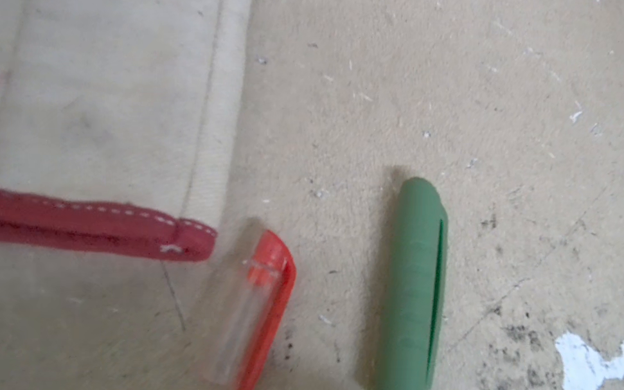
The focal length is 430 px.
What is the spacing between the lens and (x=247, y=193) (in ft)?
0.398

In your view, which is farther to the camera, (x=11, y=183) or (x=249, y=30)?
(x=249, y=30)

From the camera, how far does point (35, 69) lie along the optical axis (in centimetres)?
11.0

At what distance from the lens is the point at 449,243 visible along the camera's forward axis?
127 millimetres

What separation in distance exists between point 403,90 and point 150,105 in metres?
0.076

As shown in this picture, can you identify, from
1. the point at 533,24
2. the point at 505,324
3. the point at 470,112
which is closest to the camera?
the point at 505,324

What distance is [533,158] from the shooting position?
14.5 centimetres

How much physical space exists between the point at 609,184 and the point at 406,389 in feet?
0.371

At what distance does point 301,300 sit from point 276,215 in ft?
0.074

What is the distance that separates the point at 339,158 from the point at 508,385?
0.081 m

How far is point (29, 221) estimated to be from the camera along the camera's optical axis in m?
0.101

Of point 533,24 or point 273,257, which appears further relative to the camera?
point 533,24

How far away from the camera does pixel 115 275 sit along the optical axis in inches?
4.28

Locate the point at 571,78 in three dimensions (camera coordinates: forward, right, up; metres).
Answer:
(0.162, 0.104, 0.044)

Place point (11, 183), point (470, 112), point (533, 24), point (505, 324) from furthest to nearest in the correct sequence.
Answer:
1. point (533, 24)
2. point (470, 112)
3. point (505, 324)
4. point (11, 183)

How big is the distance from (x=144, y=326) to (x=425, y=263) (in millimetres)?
69

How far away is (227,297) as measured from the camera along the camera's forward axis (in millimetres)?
111

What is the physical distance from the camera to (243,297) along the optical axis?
0.350 ft

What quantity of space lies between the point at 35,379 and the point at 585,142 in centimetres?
17.9

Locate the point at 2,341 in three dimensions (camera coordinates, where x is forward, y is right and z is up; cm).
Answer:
(10.0, -6.3, -2.9)

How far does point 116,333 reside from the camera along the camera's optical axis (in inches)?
4.09

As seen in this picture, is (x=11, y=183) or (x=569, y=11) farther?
(x=569, y=11)

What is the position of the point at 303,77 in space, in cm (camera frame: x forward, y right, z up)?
(13.7, -0.1, 3.2)
